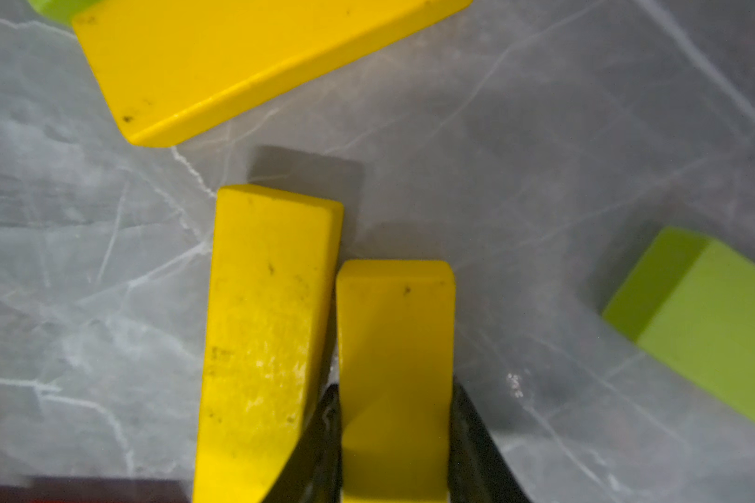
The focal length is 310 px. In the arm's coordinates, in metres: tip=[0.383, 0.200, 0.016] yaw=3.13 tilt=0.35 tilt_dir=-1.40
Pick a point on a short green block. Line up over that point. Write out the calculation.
Short green block: at (699, 306)
Spot straight below the gripper: (387, 402)
Gap right in the image ≈ 0.077 m
Gap up in the image ≈ 0.034 m
Image right, in the arm's axes = (cos(yaw), sin(yaw)) = (cos(3.13), sin(3.13)) = (-1.000, 0.012)
Image up, in the arm's axes = (-sin(yaw), cos(yaw)) = (-0.012, -1.000)
Move = gap right × image right + gap up × image up = 0.077 × (-1.000, 0.012) + 0.034 × (-0.012, -1.000) = (-0.077, -0.033) m
Goal = tip + move = (0.383, 0.200) + (-0.077, -0.033) = (0.306, 0.167) m
Distance to move = √((-0.077)² + (-0.033)²) = 0.084 m
Lined up before the move (within 0.02 m)? 0.084 ≥ 0.02, so no
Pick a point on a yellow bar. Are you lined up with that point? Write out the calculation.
Yellow bar: at (277, 231)
Spot straight below the gripper: (387, 402)
Gap right in the image ≈ -0.027 m
Gap up in the image ≈ 0.050 m
Image right, in the arm's axes = (cos(yaw), sin(yaw)) = (cos(3.13), sin(3.13)) = (-1.000, 0.012)
Image up, in the arm's axes = (-sin(yaw), cos(yaw)) = (-0.012, -1.000)
Move = gap right × image right + gap up × image up = -0.027 × (-1.000, 0.012) + 0.050 × (-0.012, -1.000) = (0.026, -0.050) m
Goal = tip + move = (0.383, 0.200) + (0.026, -0.050) = (0.409, 0.150) m
Distance to move = √(0.026² + (-0.050)²) = 0.056 m
Lined up (within 0.02 m)? 0.056 ≥ 0.02, so no
